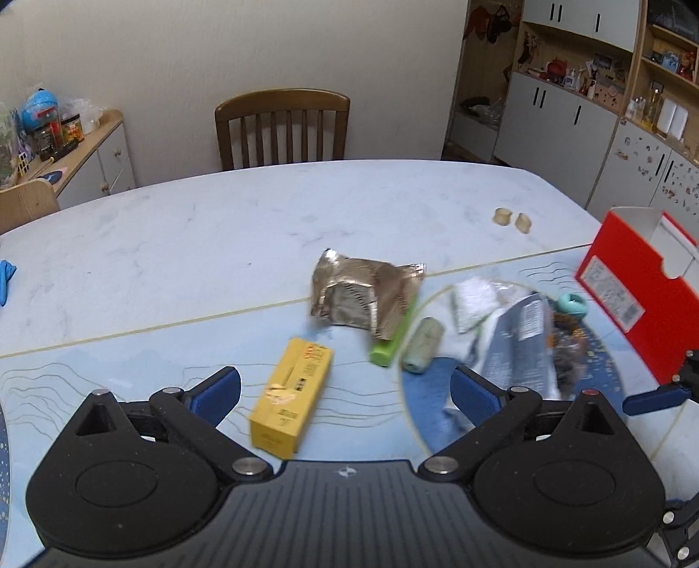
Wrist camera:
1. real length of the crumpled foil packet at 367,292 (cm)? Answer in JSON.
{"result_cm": 8.3}
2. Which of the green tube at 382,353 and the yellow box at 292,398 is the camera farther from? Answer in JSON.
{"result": "green tube"}
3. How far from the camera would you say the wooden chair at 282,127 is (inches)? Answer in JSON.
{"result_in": 40.3}
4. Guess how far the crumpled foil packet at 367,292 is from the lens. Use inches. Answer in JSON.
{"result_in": 9.7}
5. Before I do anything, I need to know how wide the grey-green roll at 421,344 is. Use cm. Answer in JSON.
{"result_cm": 2.5}
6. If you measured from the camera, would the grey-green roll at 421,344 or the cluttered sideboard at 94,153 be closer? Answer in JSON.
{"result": "grey-green roll"}
